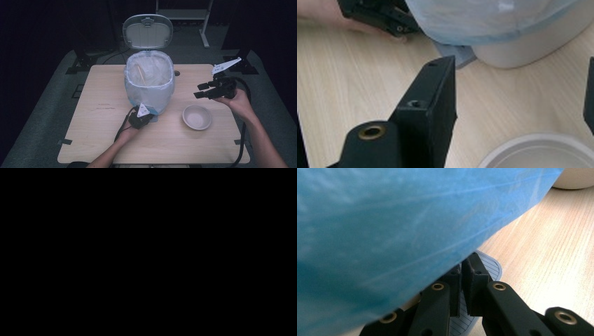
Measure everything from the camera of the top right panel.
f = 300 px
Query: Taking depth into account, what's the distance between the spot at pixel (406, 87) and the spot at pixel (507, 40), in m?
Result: 0.147 m.
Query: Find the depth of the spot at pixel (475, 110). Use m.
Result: 0.330 m.
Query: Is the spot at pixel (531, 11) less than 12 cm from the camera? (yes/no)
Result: No.
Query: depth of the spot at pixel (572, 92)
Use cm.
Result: 30.7 cm.
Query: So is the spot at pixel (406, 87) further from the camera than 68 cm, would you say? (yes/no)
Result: No.
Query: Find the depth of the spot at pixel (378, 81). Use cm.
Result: 37.9 cm.
